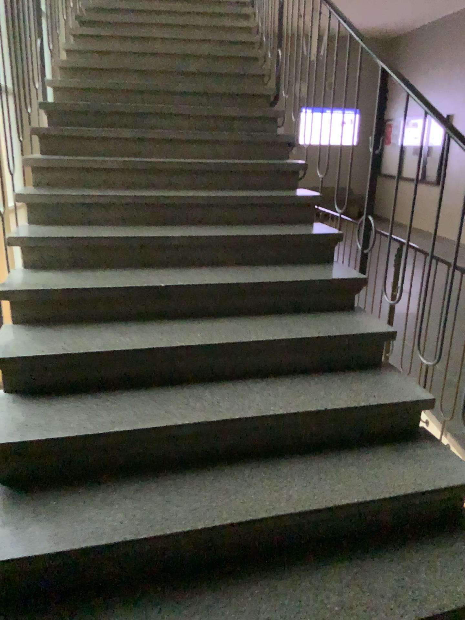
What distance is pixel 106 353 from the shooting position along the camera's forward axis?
1.94 m

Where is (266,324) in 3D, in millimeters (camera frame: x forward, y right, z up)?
(2146, 146, -90)

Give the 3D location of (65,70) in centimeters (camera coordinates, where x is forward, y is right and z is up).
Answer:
(373, -121, 170)

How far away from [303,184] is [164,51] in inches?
78.2

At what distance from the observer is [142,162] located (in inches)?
118

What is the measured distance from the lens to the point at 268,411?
1.81 metres

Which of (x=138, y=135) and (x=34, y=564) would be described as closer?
(x=34, y=564)

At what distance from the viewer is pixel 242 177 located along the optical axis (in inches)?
119

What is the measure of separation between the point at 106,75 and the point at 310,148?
174 cm

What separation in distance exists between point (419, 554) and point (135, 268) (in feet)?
5.29

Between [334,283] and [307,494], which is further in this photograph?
[334,283]

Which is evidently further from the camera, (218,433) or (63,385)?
(63,385)

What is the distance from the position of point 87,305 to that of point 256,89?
235 cm

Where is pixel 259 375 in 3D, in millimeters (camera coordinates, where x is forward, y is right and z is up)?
(2080, 112, -294)

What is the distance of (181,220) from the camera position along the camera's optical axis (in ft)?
8.79

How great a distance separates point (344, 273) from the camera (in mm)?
2463

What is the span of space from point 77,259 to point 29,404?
0.80m

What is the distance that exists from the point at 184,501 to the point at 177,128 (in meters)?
2.48

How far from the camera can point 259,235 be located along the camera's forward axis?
260 centimetres

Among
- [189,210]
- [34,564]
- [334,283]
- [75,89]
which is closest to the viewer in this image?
[34,564]

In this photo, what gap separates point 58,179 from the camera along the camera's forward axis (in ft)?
9.33

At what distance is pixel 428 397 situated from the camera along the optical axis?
6.38 feet

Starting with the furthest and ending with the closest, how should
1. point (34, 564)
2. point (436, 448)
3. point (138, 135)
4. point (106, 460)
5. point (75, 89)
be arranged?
point (75, 89) > point (138, 135) > point (436, 448) > point (106, 460) > point (34, 564)
